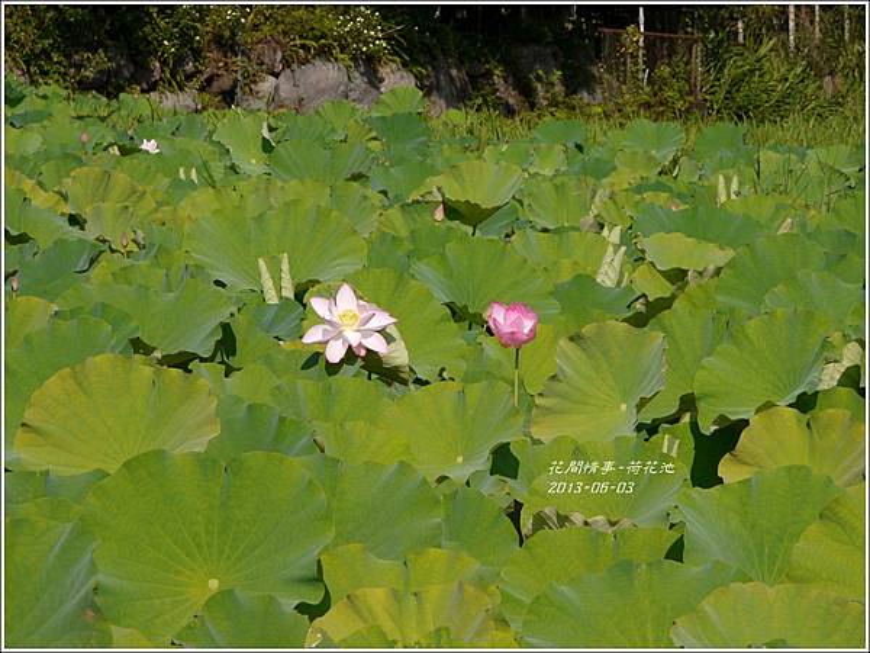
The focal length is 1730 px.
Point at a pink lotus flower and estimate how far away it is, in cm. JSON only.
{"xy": [348, 325], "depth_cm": 450.6}
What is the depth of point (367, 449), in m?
3.896
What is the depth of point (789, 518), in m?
3.667
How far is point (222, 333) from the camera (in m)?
4.801
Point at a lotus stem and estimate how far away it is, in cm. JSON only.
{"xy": [516, 379], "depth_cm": 448.9}
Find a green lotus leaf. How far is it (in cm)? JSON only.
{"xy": [203, 536], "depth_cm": 353.8}
